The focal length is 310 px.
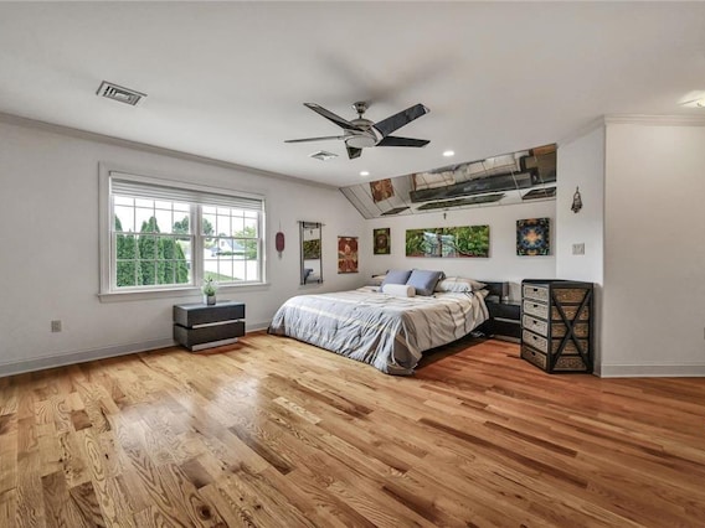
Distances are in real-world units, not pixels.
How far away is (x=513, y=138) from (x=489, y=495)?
3476 mm

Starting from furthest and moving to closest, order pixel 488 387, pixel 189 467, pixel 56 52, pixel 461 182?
1. pixel 461 182
2. pixel 488 387
3. pixel 56 52
4. pixel 189 467

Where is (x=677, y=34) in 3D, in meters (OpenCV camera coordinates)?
(1.97, -1.40, 1.88)

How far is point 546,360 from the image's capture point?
10.5 feet

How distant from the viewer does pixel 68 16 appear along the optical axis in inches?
71.1

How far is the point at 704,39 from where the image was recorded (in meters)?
1.92

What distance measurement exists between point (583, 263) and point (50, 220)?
5725 mm

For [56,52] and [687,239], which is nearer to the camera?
[56,52]

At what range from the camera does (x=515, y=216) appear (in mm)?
4873

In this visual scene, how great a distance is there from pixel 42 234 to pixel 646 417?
5.71 meters

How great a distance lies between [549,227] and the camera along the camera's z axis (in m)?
4.53

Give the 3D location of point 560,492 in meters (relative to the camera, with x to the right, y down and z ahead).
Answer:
(1.04, 1.14, 1.56)

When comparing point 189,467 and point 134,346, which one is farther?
point 134,346

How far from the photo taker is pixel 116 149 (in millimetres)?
3803

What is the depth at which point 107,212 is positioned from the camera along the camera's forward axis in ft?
12.3

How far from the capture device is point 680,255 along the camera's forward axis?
3.01m

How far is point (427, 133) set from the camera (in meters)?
3.45

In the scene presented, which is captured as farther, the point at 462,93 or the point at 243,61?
the point at 462,93

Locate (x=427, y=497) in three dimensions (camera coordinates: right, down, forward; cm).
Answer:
(37, 115, 154)

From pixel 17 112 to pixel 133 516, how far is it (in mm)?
3806

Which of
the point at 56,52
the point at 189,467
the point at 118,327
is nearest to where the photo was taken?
the point at 189,467

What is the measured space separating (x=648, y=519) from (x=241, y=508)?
6.06 feet

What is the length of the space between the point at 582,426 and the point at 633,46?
2.54m
